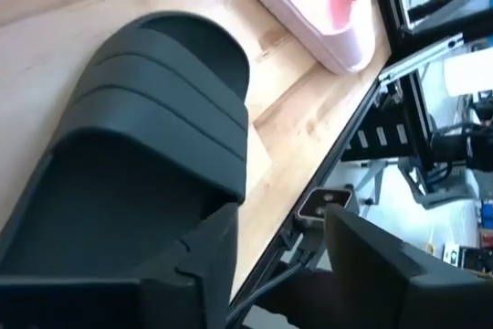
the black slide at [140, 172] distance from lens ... 0.169 m
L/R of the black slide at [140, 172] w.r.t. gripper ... Left
